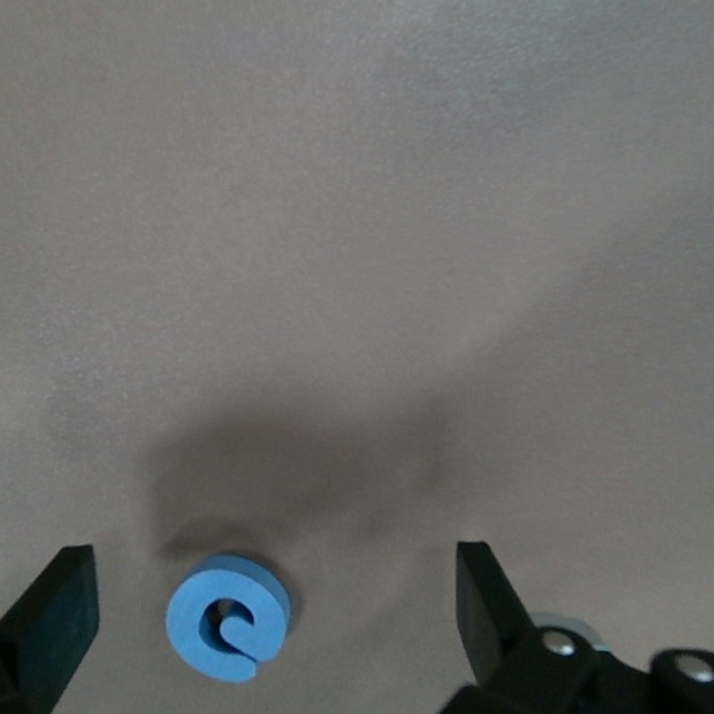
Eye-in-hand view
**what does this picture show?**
it shows a curled blue piece, shaped a bit like a letter, on a plain greyish surface between two black gripper fingers.

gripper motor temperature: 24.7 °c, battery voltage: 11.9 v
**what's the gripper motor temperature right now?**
24.7 °c

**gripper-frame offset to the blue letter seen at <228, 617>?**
Left: 1.2 cm, down: 1.6 cm, back: 0.2 cm.

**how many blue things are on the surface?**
just one

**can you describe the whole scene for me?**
a small blue piece with a curled, letter-like shape sits on a plain grey-brown surface. black gripper fingers come in from the bottom left and bottom right corners, with the blue piece between them. soft shadows fall across the surface, and the rest of it is empty.

